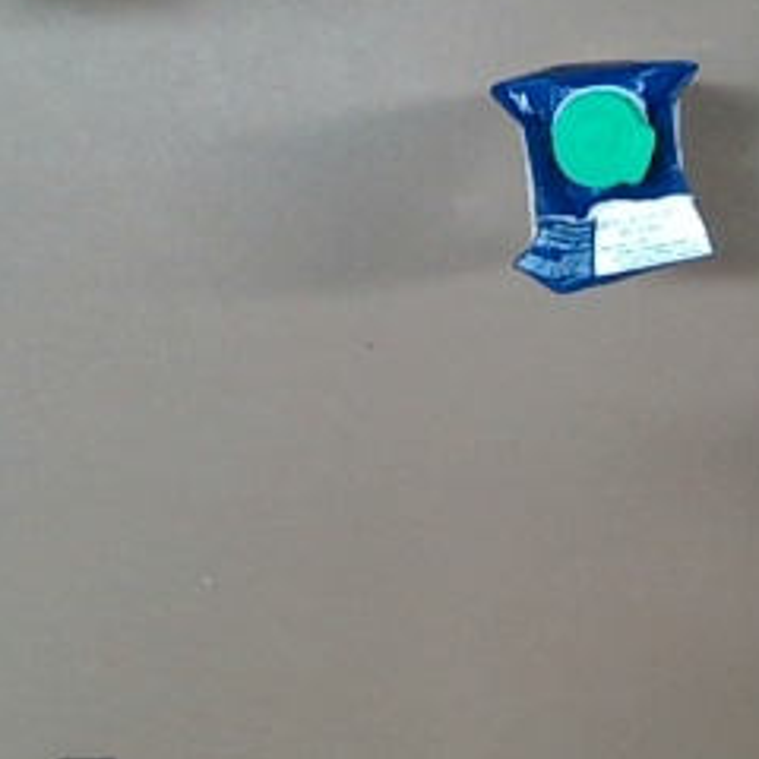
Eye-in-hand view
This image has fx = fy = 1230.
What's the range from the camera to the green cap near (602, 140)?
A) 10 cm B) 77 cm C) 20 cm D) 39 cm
D) 39 cm
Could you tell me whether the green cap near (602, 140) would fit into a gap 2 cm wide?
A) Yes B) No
B) No
